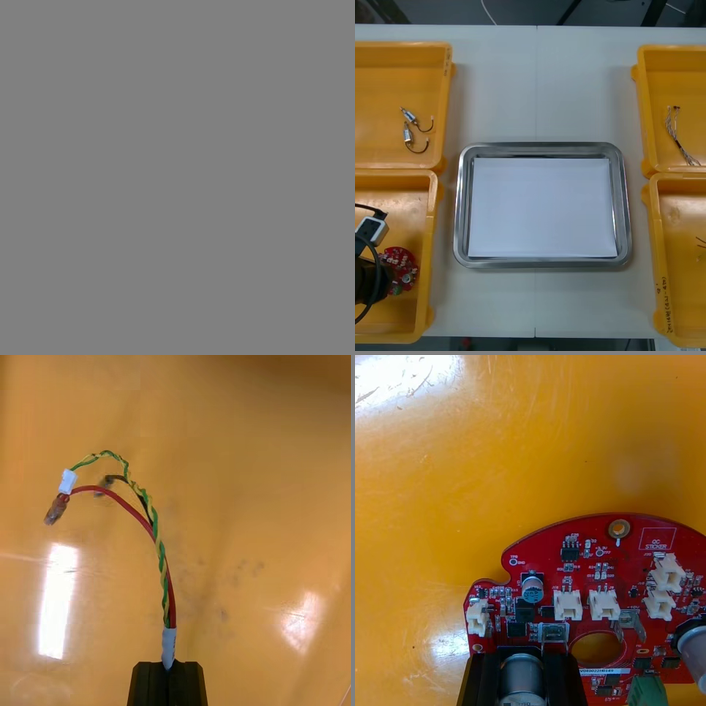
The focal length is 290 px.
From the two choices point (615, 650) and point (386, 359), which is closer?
point (386, 359)

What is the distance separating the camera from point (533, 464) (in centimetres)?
8.9

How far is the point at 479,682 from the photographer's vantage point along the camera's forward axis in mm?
86

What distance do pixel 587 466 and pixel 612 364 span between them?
0.029 m

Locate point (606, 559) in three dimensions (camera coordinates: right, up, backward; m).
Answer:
(0.023, -0.009, -0.089)

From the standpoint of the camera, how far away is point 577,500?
9.3cm

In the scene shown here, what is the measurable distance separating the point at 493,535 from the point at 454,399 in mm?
44

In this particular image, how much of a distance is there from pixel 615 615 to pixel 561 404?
6.5cm

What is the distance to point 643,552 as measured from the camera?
88 mm

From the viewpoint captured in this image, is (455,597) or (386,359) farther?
(455,597)

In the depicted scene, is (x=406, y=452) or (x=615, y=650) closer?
(x=406, y=452)

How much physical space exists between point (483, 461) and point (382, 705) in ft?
0.372

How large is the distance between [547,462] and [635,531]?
34 mm

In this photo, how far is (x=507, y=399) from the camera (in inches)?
3.26

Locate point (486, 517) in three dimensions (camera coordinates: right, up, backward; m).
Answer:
(-0.015, 0.004, -0.095)

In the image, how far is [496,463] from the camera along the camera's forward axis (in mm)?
89

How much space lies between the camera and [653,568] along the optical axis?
9.1cm

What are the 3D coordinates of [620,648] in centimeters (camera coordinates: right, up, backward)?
(3.3, -4.4, -10.7)

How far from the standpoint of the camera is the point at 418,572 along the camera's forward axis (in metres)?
0.101

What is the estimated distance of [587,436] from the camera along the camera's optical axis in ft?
0.286
